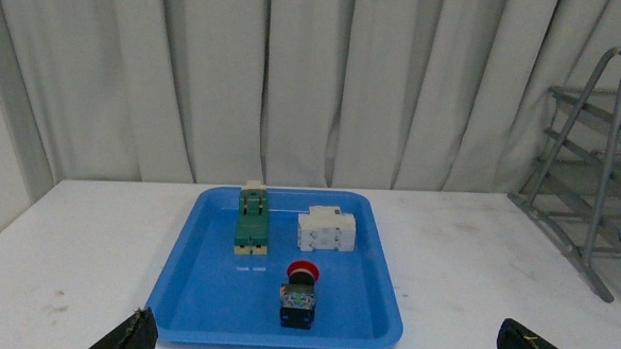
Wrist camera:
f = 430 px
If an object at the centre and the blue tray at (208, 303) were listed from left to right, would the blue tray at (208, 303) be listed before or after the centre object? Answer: Before.
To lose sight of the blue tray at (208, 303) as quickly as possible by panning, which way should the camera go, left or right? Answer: Right.
